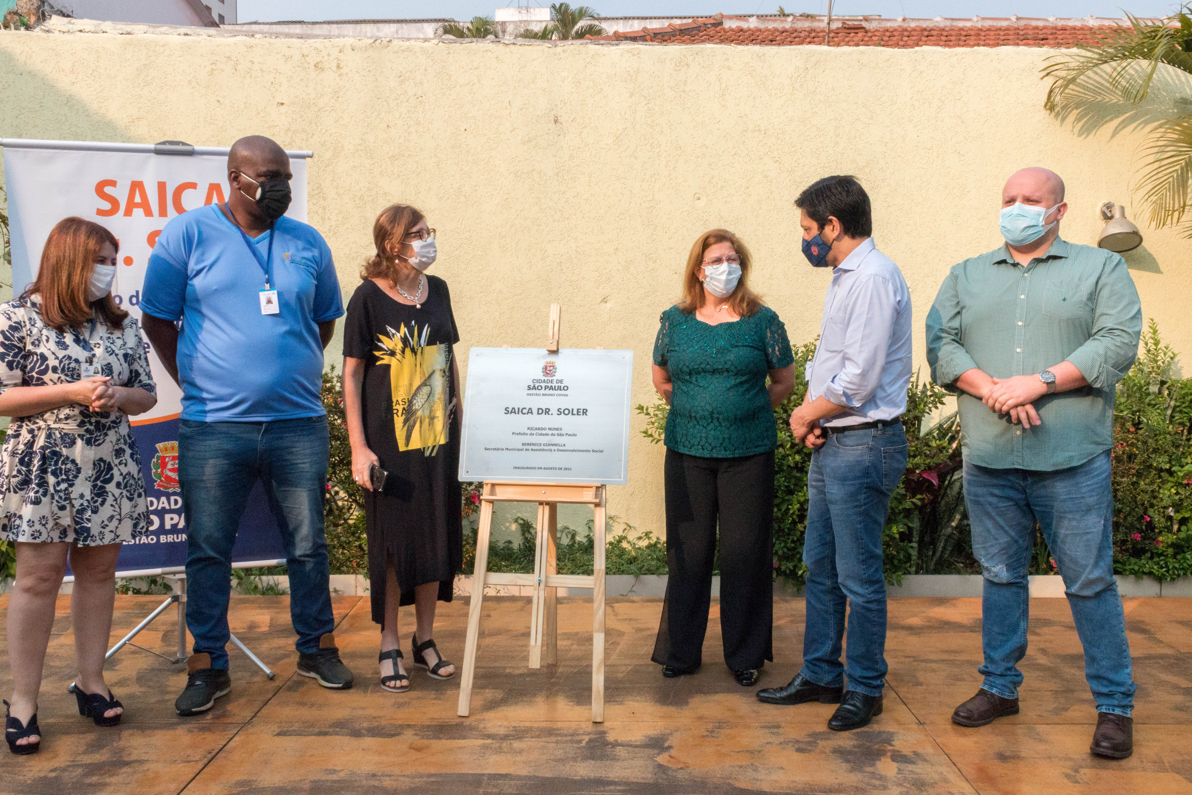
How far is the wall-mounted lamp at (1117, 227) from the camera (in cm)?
596.1
